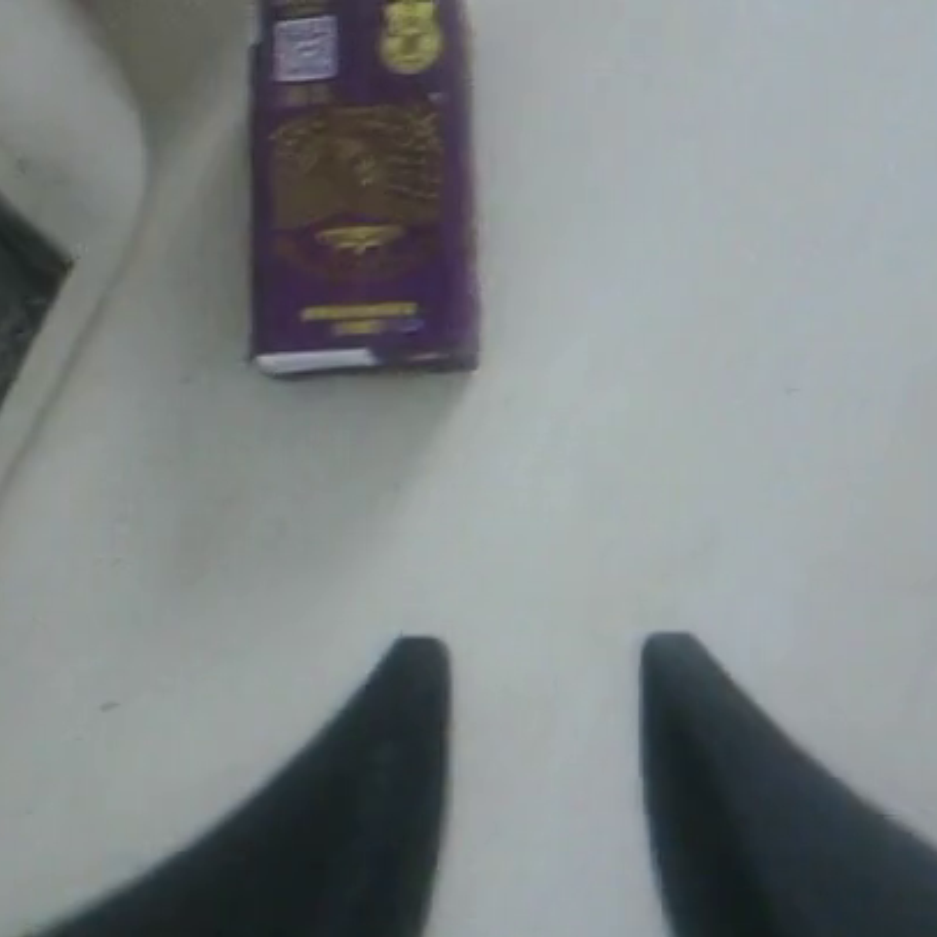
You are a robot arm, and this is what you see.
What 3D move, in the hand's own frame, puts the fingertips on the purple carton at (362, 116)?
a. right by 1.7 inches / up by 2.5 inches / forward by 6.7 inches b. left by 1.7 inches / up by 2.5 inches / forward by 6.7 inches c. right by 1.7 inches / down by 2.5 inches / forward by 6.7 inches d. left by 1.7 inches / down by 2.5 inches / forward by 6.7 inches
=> b
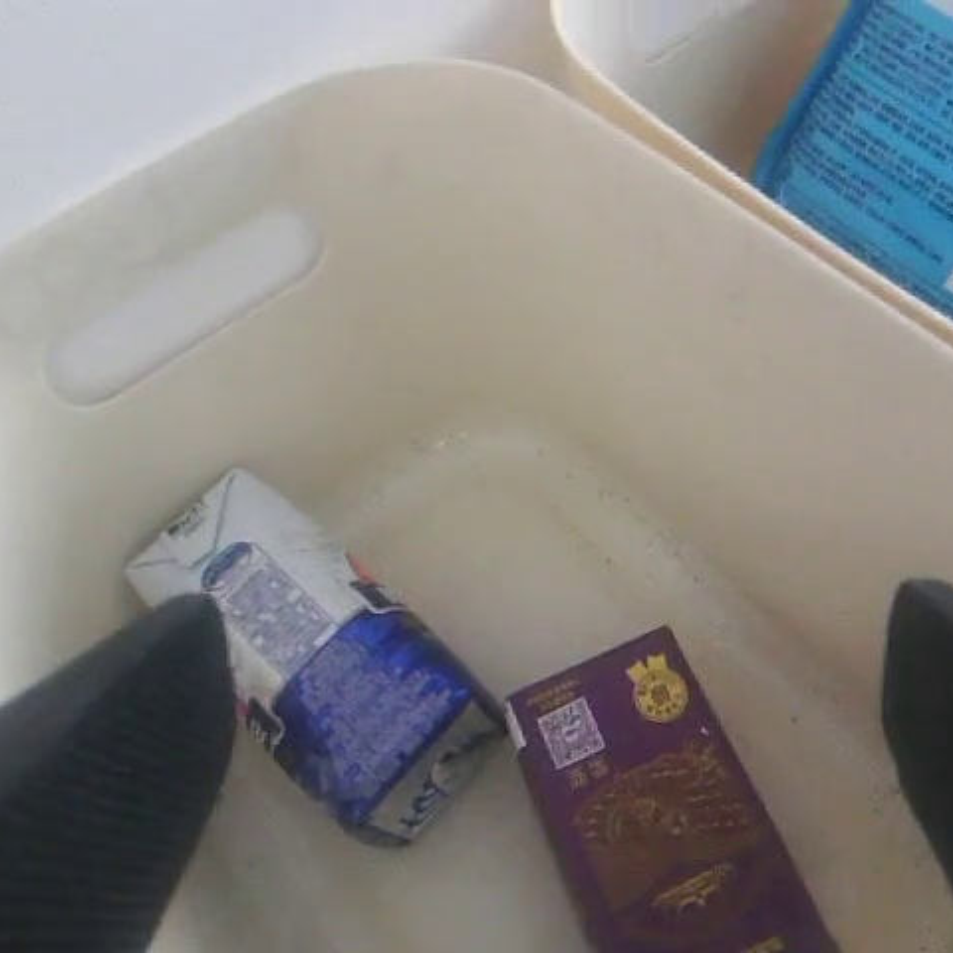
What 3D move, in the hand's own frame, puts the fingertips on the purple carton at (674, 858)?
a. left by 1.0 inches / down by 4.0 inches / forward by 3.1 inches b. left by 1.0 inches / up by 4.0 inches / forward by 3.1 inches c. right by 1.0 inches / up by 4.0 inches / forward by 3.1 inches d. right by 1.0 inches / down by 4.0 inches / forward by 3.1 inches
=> d
